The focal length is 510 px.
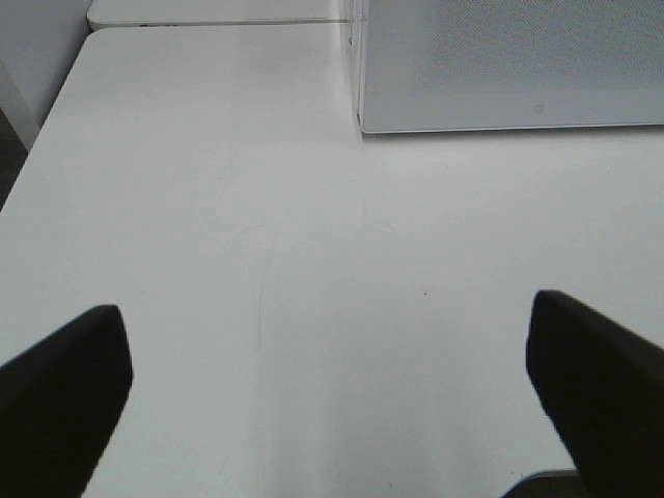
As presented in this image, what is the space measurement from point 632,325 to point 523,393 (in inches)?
4.27

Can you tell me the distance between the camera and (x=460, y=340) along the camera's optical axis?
1.271ft

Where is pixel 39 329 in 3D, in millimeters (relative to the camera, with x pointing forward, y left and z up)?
(399, 224, -80)

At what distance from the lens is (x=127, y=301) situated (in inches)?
16.31

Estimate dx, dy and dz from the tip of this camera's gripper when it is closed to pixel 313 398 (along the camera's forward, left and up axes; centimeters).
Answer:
(23.9, 1.1, -8.9)

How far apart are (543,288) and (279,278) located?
214 millimetres

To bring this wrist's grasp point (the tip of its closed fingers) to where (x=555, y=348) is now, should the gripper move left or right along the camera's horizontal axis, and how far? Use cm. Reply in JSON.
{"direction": "right", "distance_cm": 4.8}

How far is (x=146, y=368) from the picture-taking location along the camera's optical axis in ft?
1.237

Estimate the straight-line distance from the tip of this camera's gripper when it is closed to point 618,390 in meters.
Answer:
0.059

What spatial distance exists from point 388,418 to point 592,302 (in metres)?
0.190

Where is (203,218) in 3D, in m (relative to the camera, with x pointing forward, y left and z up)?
(0.471, 0.116, 0.007)

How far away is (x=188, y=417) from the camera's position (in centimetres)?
35.3

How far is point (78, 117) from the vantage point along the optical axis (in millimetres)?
570

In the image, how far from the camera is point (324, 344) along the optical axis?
38.7 centimetres

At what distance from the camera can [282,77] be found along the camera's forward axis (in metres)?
0.614

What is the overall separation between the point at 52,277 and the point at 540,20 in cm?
46.8

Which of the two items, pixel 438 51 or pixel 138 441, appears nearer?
pixel 138 441

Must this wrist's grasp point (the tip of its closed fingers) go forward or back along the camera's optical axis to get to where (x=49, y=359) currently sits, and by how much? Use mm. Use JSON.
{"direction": "back", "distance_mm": 29}

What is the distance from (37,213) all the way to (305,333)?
0.283 m

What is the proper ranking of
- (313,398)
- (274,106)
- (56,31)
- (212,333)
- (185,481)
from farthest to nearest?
(56,31)
(274,106)
(212,333)
(313,398)
(185,481)

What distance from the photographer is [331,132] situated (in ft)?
1.792

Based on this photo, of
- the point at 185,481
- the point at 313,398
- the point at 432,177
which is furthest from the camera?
the point at 432,177

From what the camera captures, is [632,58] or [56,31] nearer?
[632,58]

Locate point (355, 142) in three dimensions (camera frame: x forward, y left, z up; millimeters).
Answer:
(536, -26, 88)

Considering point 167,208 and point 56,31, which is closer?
point 167,208

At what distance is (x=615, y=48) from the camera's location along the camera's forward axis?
1.534 ft

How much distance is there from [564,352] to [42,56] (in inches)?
25.69
